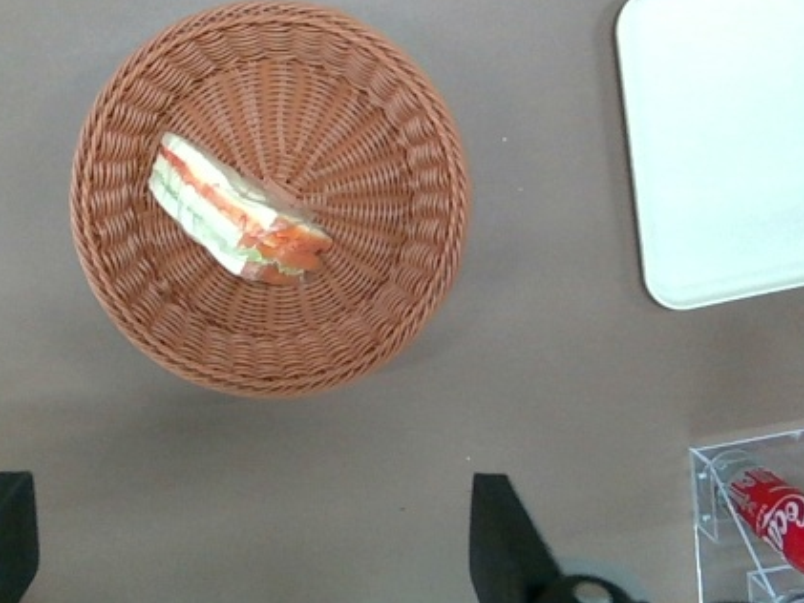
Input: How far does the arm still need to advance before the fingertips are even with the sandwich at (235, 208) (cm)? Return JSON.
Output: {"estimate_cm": 33.4}
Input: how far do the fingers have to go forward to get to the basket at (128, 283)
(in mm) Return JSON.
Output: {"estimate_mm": 409}
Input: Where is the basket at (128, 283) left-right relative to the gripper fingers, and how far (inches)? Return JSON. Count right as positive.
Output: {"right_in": -5.1}
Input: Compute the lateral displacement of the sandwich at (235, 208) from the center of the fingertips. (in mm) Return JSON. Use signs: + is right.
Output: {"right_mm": -38}
